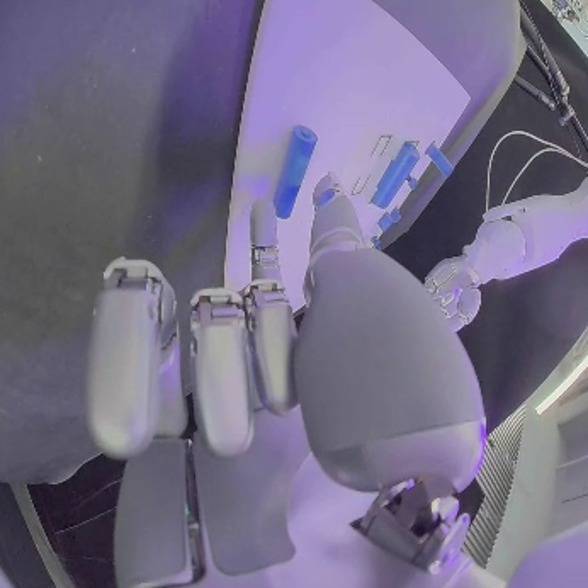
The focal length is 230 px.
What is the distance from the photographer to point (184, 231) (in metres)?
0.12

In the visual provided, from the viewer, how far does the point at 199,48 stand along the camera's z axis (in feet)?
0.19

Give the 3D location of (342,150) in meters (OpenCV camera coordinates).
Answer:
(0.035, -0.085, 0.154)

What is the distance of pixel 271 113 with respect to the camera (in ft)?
0.31

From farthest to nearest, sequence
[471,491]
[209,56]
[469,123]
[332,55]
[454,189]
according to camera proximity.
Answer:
1. [471,491]
2. [454,189]
3. [469,123]
4. [332,55]
5. [209,56]

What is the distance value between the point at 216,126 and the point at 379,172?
0.510 ft

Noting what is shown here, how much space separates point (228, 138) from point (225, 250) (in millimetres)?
76

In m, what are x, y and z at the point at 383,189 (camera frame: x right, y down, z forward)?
(0.086, -0.080, 0.201)

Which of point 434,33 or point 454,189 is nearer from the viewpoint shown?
point 434,33

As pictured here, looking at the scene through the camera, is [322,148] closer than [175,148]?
No

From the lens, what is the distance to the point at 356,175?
0.598 feet

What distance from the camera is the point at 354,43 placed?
0.09 metres

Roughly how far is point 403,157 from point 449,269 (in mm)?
290

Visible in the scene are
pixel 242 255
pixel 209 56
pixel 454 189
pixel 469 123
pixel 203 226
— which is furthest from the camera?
pixel 454 189

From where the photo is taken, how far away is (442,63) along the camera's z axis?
0.14m

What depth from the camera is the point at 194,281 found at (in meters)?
0.16

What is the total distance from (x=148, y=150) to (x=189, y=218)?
0.04 meters

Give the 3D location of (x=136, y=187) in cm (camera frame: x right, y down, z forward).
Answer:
(-6.9, -3.5, 8.2)

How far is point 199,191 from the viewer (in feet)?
0.36

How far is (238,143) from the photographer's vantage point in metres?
0.10

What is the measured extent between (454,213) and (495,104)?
342 mm

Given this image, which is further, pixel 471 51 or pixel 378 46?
pixel 471 51

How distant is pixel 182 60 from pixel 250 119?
0.04 metres
